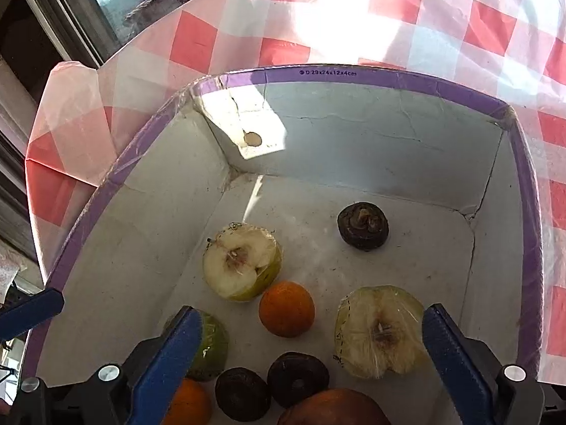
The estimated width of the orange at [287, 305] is 4 cm.
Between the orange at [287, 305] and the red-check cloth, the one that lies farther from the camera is the red-check cloth.
